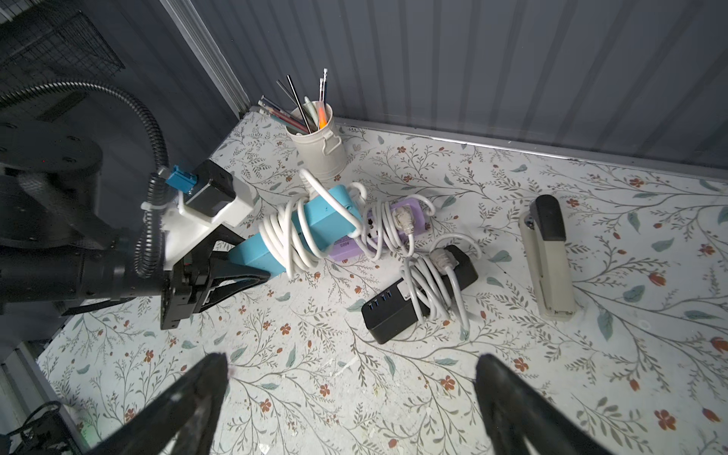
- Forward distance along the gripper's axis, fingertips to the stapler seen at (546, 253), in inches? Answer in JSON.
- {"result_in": 8.4}
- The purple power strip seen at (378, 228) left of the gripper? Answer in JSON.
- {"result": false}
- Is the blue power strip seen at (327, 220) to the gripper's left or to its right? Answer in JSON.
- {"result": "left"}
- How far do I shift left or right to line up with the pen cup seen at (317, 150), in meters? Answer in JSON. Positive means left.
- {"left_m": 0.070}
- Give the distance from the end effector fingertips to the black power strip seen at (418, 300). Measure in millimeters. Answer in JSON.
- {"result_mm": 236}
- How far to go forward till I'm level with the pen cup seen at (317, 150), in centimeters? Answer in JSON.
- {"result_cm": 42.2}
